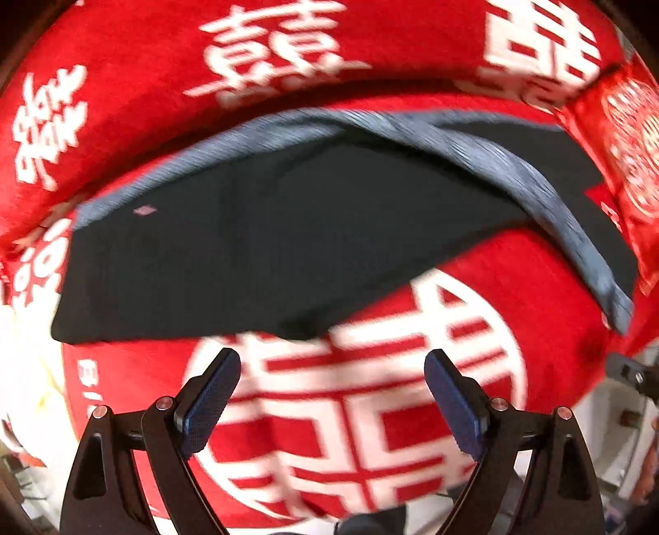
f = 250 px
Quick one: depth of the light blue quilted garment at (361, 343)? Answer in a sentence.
I don't see any light blue quilted garment in this image.

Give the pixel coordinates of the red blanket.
(363, 432)

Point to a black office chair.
I don't see any black office chair in this image.

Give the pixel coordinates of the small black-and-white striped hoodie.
I don't see any small black-and-white striped hoodie in this image.

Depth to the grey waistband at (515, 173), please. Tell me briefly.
190 millimeters from the camera.

